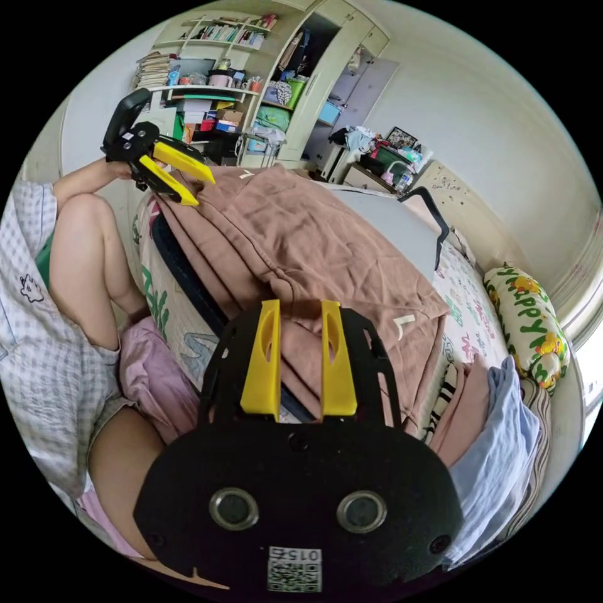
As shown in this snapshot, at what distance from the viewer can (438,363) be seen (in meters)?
0.300

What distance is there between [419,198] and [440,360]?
162.6cm

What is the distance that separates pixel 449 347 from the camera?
34.5 centimetres

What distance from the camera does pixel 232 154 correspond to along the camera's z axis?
4.873ft

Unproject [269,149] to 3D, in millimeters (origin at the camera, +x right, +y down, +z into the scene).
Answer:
(-453, -2070, 1783)

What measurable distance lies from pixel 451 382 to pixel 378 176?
7.028 feet

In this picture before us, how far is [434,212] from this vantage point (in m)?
1.233

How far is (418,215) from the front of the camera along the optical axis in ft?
4.230

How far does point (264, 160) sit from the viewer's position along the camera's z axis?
1.859 metres

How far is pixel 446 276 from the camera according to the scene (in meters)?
0.629

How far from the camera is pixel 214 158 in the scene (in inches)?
60.27

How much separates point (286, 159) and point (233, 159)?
843mm

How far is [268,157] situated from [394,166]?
159.9 centimetres

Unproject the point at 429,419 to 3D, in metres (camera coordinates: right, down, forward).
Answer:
(0.220, 0.197, 0.221)

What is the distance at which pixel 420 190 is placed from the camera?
1198 mm

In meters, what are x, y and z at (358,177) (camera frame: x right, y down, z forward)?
(0.622, -1.435, 1.616)
